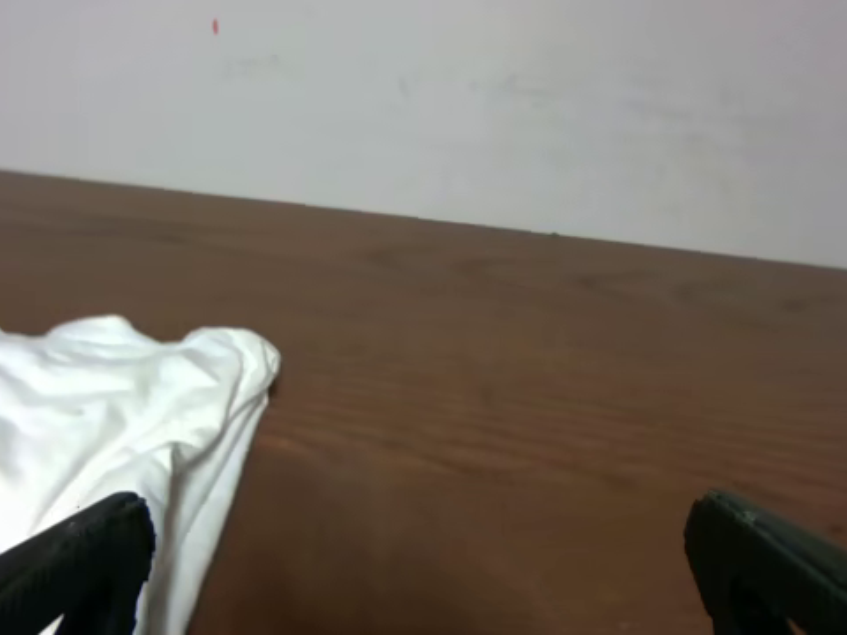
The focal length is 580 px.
fingers to the wrinkled cloth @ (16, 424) forward along the gripper's pointing direction (cm): 14.0
gripper lateral delta to the wrinkled cloth (cm; count right as positive): -18.5
